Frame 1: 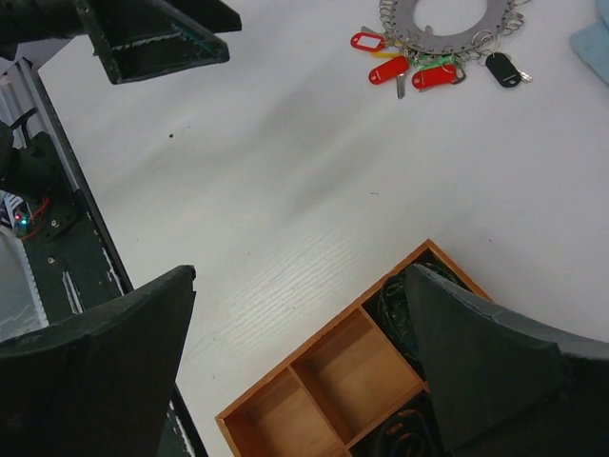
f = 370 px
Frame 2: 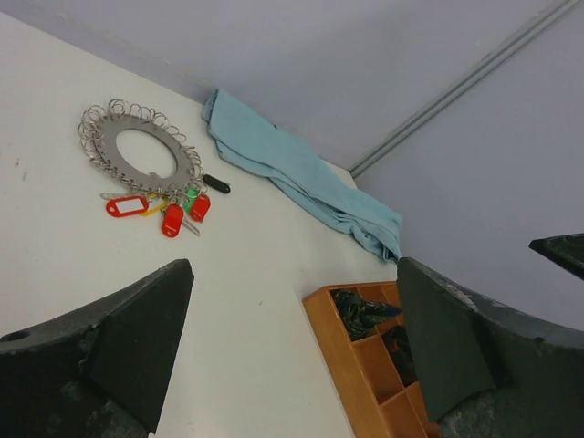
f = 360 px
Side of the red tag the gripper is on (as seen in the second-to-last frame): left
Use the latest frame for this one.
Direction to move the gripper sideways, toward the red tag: left.
